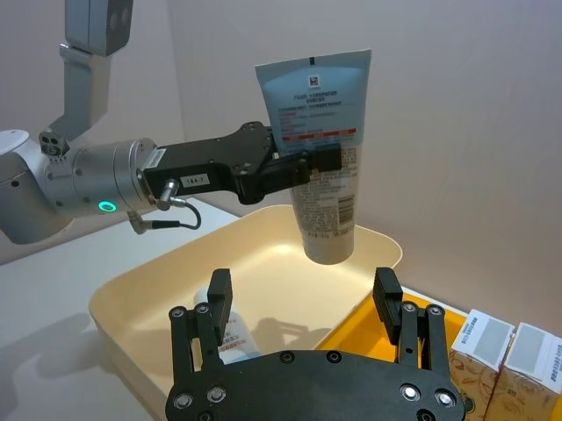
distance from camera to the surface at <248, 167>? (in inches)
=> 9.3 in
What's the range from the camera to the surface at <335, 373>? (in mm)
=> 114 mm
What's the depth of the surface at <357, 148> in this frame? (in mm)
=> 254 mm
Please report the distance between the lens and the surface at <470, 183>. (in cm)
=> 41.0 cm
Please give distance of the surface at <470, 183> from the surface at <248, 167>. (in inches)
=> 11.9 in
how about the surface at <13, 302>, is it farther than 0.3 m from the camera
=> yes
